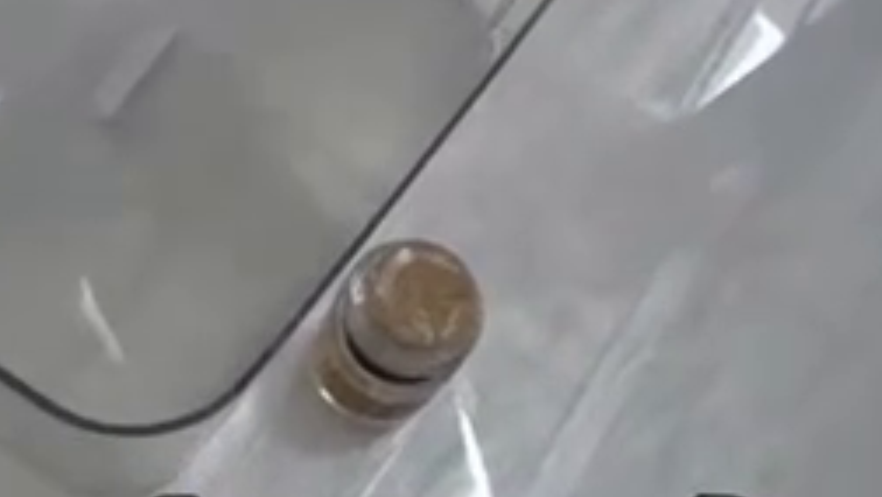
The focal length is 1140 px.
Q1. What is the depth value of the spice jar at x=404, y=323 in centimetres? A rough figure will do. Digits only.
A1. 30

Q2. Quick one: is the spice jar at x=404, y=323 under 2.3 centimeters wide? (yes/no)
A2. No.

